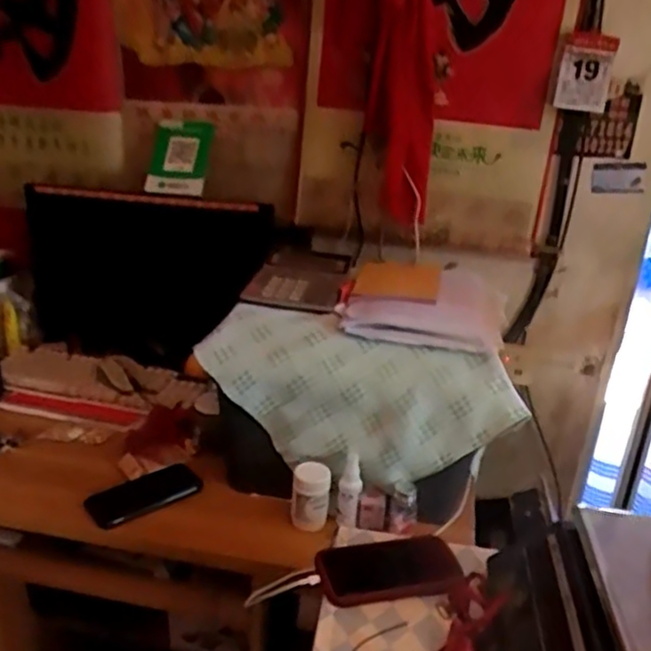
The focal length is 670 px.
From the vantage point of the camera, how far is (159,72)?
142.7 centimetres

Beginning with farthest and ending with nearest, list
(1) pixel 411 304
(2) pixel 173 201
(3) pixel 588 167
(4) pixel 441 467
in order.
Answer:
(2) pixel 173 201
(3) pixel 588 167
(1) pixel 411 304
(4) pixel 441 467

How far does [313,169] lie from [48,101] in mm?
790

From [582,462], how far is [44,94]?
153.4 cm

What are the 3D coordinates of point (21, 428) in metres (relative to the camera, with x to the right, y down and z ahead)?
(-0.575, 0.195, 1.266)

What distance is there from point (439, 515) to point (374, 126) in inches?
27.17

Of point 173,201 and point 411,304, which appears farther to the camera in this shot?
point 173,201

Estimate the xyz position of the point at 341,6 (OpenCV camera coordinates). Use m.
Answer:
(0.027, -0.522, 1.095)

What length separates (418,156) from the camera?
1243mm

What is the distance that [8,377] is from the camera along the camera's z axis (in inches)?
57.21

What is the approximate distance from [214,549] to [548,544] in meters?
0.48

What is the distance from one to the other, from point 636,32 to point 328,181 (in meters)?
0.59

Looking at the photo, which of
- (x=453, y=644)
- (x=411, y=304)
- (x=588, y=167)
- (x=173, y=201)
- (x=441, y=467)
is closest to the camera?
(x=453, y=644)

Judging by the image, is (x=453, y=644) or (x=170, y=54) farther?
(x=170, y=54)

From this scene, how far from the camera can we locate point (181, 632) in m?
1.30

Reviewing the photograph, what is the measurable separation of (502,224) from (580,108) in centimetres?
24.4

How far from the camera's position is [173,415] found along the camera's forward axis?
1234 mm

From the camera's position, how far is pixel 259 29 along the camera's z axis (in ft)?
4.14

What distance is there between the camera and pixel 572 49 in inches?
44.80

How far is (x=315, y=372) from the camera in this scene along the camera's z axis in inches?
38.11

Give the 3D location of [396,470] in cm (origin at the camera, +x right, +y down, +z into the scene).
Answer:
(10.1, 20.9, 95.9)

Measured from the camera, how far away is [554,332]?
4.486 feet

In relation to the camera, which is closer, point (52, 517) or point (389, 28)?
point (52, 517)
